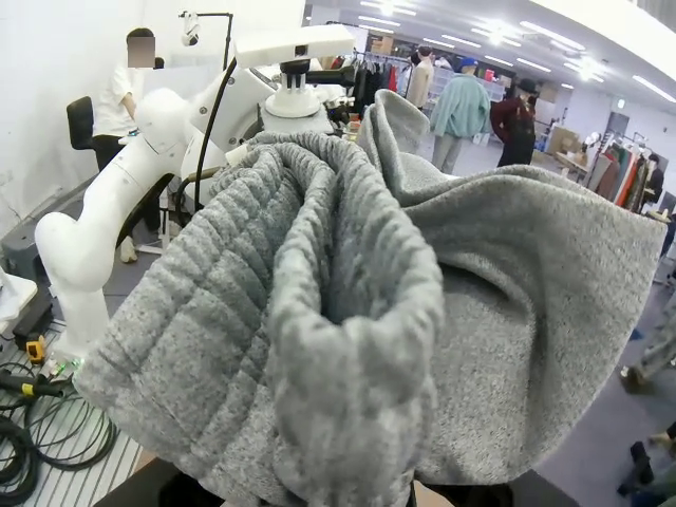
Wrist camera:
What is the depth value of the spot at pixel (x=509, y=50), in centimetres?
504.4
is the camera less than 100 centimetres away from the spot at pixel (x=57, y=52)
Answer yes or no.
no
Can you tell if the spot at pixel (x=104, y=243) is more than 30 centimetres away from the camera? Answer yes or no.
yes
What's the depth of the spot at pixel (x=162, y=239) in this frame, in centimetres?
239.0
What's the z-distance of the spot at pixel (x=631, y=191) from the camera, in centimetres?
368.5
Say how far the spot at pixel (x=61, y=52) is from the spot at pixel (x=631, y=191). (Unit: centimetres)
616.3
